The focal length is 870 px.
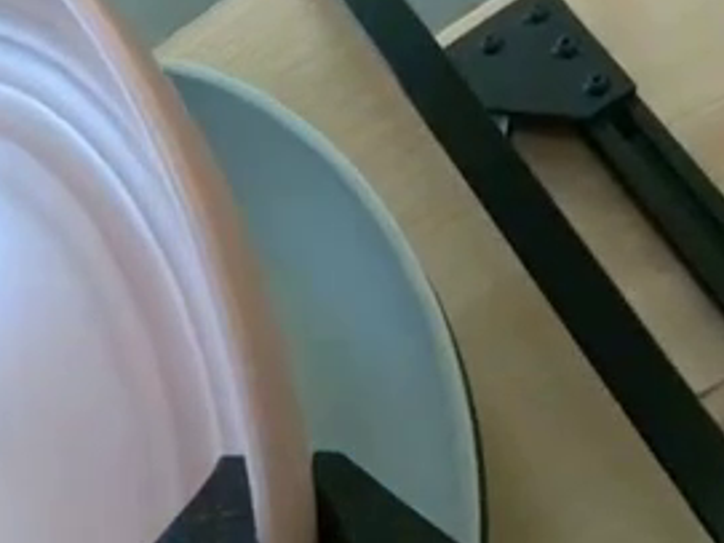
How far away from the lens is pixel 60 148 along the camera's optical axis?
5.41 inches

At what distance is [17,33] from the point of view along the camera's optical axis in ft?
0.447

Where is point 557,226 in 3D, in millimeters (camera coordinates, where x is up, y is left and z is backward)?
(8, -37, -181)

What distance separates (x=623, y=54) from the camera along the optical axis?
38.0 centimetres

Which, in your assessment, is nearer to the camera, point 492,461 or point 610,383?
point 610,383

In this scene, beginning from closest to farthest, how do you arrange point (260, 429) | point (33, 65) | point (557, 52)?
point (260, 429), point (33, 65), point (557, 52)

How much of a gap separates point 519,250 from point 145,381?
8.3cm

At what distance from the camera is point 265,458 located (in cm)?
8.2

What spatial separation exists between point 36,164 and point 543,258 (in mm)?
99

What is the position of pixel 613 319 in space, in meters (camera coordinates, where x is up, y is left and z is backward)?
(-0.009, -0.046, -0.172)

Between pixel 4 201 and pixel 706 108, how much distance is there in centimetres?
29.3

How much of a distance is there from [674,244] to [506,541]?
0.189 m

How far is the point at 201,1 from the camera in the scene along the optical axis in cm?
155.0

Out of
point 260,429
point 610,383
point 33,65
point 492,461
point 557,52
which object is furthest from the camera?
point 557,52

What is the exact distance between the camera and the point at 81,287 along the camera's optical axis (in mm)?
140

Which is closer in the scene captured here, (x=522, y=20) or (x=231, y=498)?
(x=231, y=498)

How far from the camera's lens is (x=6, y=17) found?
13.7cm

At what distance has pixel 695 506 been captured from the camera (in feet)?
0.518

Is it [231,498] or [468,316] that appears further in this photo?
[468,316]

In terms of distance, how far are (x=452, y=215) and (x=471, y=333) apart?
2.9cm

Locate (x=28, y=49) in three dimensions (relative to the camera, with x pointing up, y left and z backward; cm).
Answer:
(3.6, 5.4, -13.6)

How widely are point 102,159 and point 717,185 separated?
27.9 cm

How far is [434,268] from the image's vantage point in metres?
0.209
